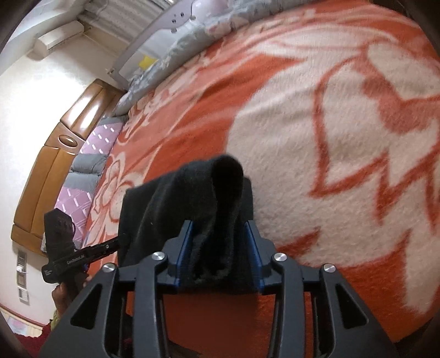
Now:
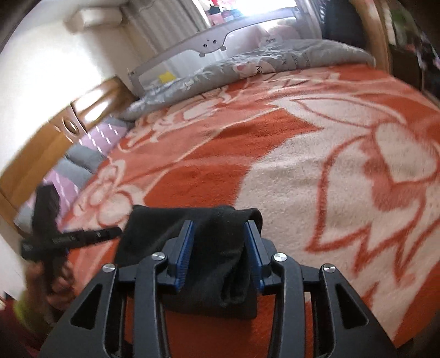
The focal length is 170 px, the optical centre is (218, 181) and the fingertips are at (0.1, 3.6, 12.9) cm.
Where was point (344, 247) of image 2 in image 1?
[359, 184]
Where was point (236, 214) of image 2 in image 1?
[201, 167]
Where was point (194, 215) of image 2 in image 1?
[165, 180]
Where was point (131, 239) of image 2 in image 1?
[127, 224]
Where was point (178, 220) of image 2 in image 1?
[154, 192]
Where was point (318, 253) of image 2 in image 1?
[326, 197]
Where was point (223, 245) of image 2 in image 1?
[197, 207]
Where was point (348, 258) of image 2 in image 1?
[367, 199]
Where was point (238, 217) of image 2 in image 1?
[203, 170]
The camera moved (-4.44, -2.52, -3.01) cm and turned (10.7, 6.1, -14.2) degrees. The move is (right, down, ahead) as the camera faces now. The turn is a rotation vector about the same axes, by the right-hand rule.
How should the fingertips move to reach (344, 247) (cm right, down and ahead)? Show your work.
In image 1: (359, 184)
Lens distortion: too large to triangulate
Estimated depth ≈ 15.5 cm
Right of the camera ≈ 15.7 cm
Down from the camera ≈ 8.1 cm
From the fingertips = (right, down, depth) - fingertips = (15.7, 8.1, 15.5) - (0.1, 3.6, 12.9) = (15.6, 4.5, 2.6) cm
Between the fingers? no
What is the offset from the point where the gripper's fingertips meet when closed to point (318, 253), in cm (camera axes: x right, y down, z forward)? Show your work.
In image 1: (326, 197)
Lens distortion: too large to triangulate
Estimated depth ≈ 16.9 cm
Right of the camera ≈ 12.3 cm
Down from the camera ≈ 8.8 cm
From the fingertips = (right, down, depth) - fingertips = (12.3, 8.8, 16.9) - (0.1, 3.6, 12.9) = (12.2, 5.2, 4.0) cm
Between the fingers? no
